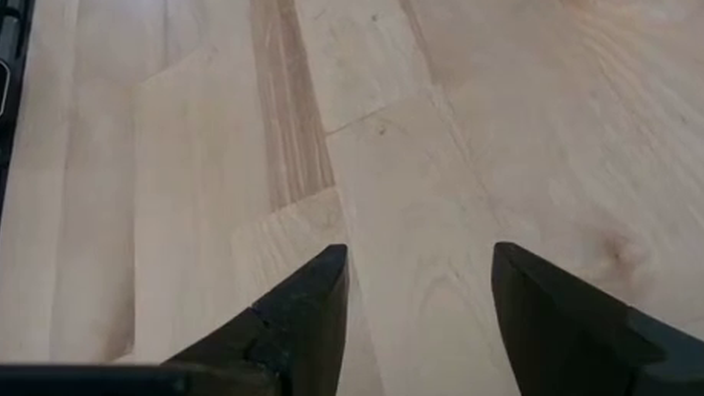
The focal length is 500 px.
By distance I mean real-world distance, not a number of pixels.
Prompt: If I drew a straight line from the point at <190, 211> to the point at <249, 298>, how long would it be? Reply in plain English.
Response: Taking depth into account, the point at <190, 211> and the point at <249, 298> are 5 centimeters apart.

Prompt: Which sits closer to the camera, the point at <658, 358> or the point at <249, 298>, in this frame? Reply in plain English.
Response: Between the point at <658, 358> and the point at <249, 298>, the lens is nearest to the point at <658, 358>.

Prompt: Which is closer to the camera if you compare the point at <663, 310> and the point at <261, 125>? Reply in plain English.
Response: Depth-wise, of the point at <663, 310> and the point at <261, 125>, the nearer is the point at <663, 310>.

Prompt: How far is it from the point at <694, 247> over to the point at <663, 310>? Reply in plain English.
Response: As the crow flies, the point at <694, 247> to the point at <663, 310> is 2 centimeters.

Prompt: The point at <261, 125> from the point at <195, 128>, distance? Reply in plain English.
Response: A straight line from the point at <261, 125> to the point at <195, 128> would be 4 centimeters long.

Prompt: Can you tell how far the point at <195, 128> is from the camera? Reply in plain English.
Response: The depth of the point at <195, 128> is 22 centimeters.

